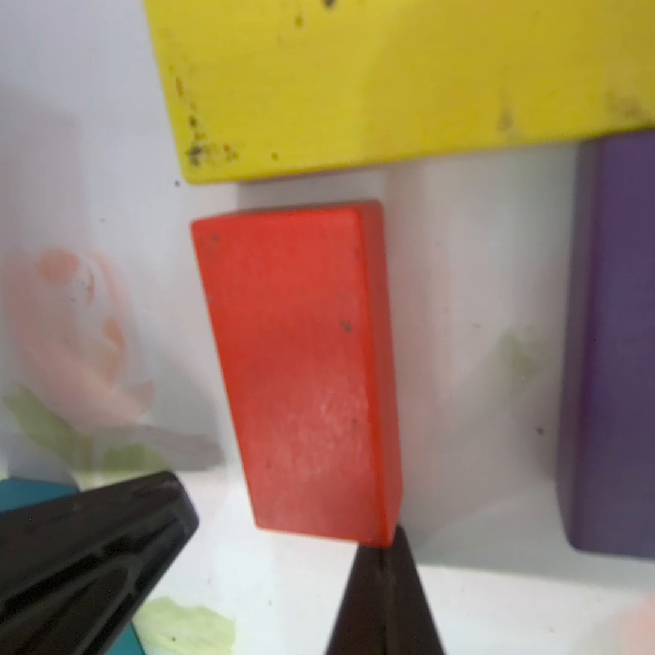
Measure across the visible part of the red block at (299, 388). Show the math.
Physical span ≈ 5.7 cm
Opposite edges: (286, 209), (310, 535)
Apparent span = √((310 - 286)² + (535 - 209)²) = 327 px
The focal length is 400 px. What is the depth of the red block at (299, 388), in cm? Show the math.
Distance from the camera = focal length × physical span / apparent span = 400 × 5.7 / 327 = 7.0 cm
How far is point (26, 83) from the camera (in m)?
0.079
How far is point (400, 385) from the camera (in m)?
0.081
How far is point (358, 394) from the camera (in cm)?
6.5
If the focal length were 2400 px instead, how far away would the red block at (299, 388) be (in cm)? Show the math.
Distance from the camera = focal length × physical span / apparent span = 2400 × 5.7 / 327 = 41.8 cm
